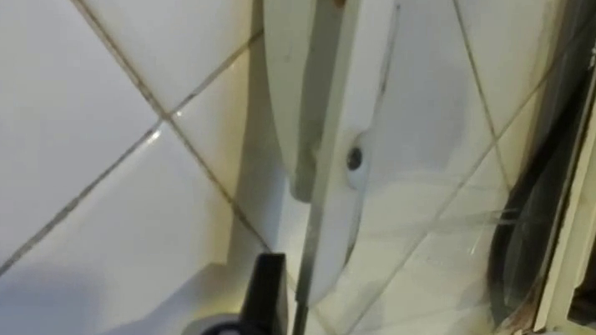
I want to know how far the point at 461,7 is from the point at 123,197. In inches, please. Around 5.4 in.
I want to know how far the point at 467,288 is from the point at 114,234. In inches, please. Around 6.9 in.
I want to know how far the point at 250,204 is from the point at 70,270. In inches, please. Around 2.0 in.
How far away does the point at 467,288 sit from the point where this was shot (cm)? 27.1 cm or so.
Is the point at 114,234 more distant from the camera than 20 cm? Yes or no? no
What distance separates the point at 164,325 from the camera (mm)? It's about 166 mm away.
